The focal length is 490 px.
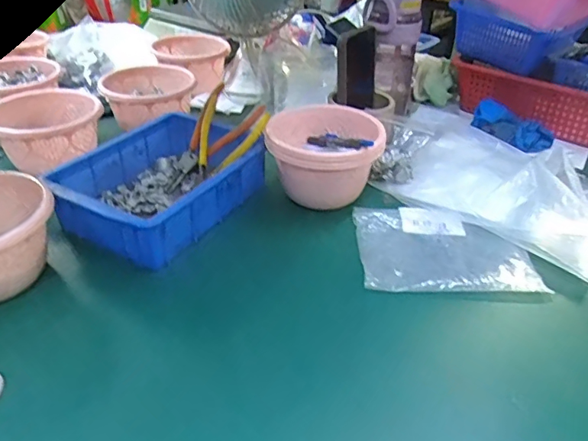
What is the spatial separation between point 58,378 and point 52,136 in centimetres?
34.1

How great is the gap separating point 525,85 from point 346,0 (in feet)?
6.92

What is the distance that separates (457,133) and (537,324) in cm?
39.5

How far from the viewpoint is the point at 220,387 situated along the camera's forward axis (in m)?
0.43

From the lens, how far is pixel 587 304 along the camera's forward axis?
520mm

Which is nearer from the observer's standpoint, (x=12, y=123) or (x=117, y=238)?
(x=117, y=238)

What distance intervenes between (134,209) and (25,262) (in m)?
0.16

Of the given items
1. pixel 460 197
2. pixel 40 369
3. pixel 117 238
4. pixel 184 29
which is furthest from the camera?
pixel 184 29

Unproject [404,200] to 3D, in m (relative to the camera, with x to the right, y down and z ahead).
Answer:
(0.153, -0.028, 0.673)

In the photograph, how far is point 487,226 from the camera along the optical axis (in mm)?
611

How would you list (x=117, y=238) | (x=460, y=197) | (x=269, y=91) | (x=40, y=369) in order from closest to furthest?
(x=40, y=369)
(x=117, y=238)
(x=460, y=197)
(x=269, y=91)

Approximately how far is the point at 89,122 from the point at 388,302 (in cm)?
47.3

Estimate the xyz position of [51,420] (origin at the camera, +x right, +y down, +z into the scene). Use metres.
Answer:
(-0.196, 0.162, 0.394)

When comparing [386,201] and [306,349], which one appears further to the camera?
[386,201]

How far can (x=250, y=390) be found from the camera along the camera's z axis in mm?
422

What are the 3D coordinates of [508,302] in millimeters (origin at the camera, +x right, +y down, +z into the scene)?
(228, 87, 516)

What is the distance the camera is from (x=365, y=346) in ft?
1.50

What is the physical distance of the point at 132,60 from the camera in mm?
1004

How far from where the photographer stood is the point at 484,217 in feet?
2.02

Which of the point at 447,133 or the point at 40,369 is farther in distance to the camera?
the point at 447,133

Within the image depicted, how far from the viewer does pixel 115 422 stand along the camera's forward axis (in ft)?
1.30

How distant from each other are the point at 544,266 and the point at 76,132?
617mm

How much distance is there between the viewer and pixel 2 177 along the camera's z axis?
0.54m
